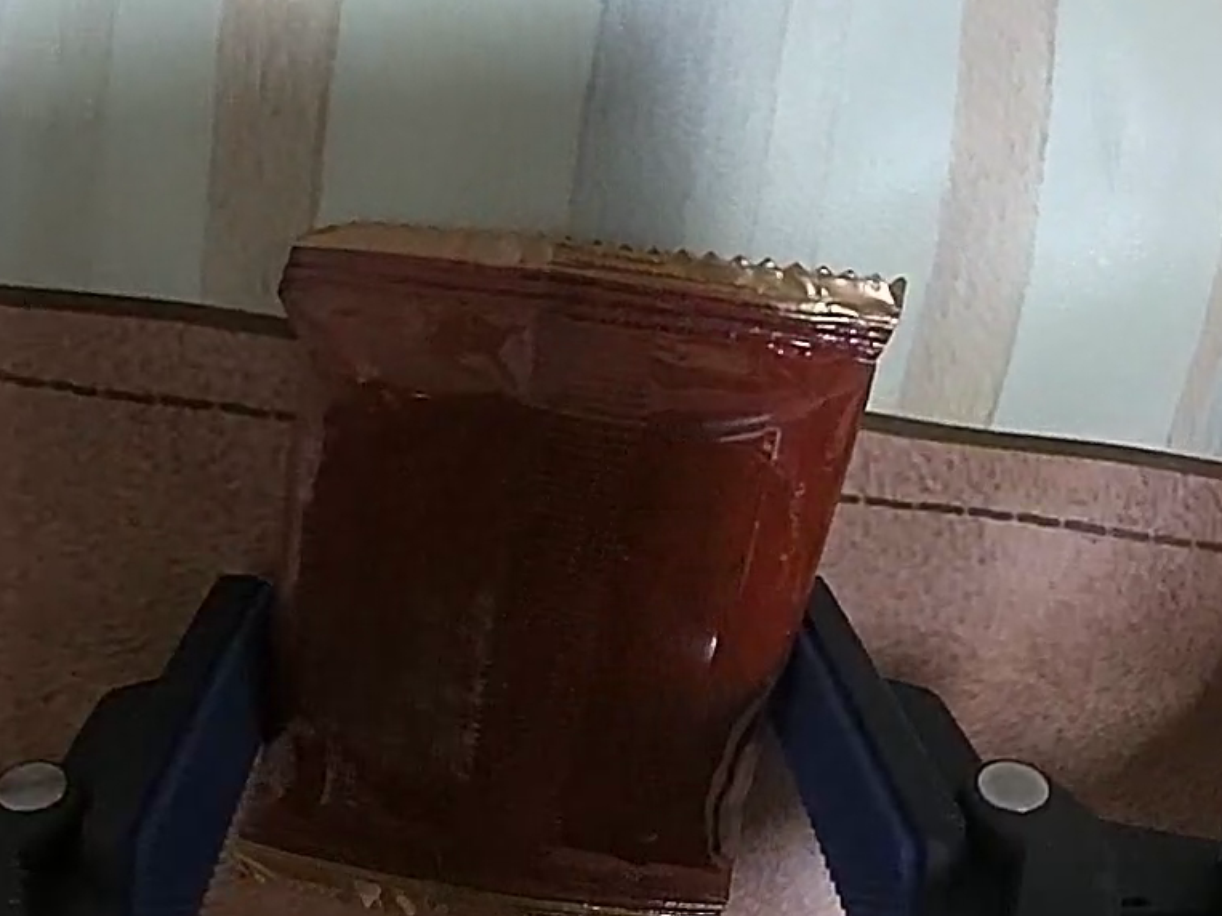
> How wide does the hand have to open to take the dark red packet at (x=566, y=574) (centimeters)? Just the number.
5
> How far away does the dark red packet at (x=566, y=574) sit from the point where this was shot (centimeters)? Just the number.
9
